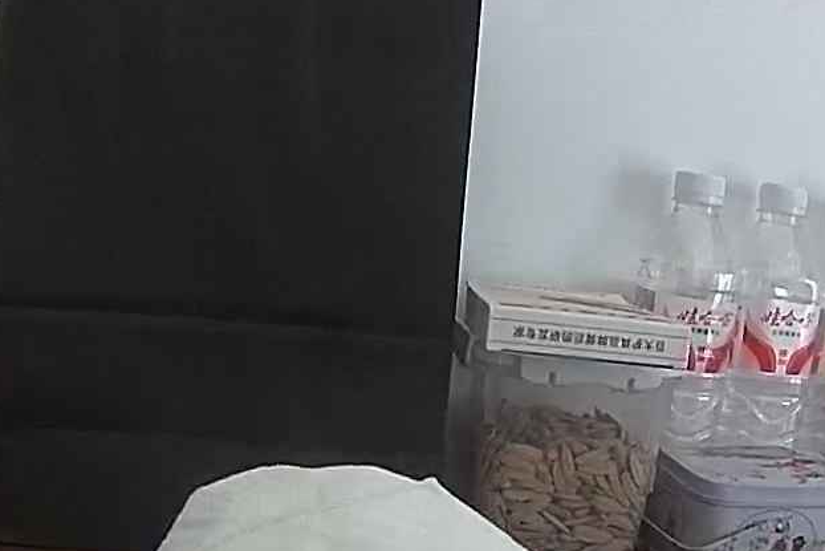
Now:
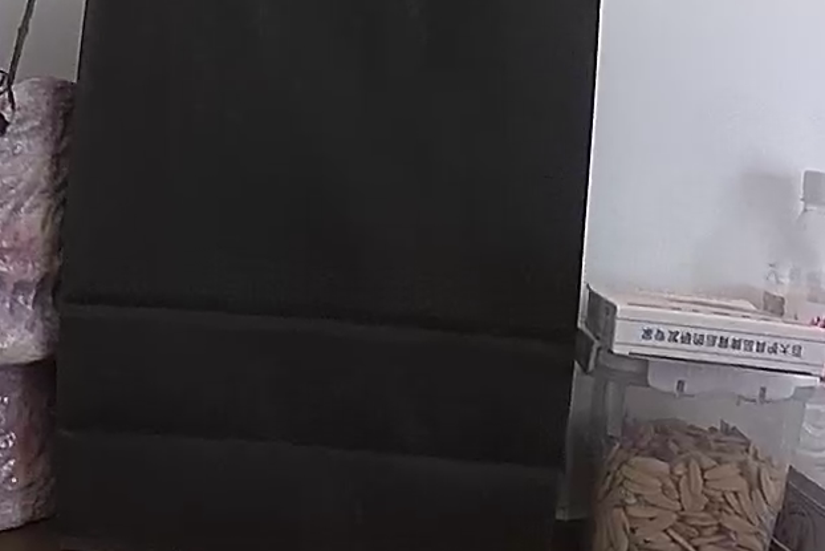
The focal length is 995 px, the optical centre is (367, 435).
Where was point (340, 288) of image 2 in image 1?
[231, 289]
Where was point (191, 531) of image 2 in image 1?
[94, 519]
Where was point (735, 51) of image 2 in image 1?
[612, 57]
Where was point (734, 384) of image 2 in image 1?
[603, 376]
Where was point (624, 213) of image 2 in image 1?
[501, 211]
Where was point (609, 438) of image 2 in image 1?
[486, 426]
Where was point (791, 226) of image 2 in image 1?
[663, 223]
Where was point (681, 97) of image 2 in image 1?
[558, 101]
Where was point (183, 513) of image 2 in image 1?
[86, 502]
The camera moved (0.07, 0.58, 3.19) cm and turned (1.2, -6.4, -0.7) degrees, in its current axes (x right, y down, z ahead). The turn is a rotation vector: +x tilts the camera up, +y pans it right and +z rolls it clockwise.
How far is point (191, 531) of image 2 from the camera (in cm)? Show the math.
In image 1: (94, 519)
Lens distortion: too large to triangulate
Depth ≈ 50.2 cm
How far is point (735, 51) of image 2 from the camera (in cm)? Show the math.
In image 1: (612, 57)
Lens distortion: too large to triangulate
Depth ≈ 54.0 cm
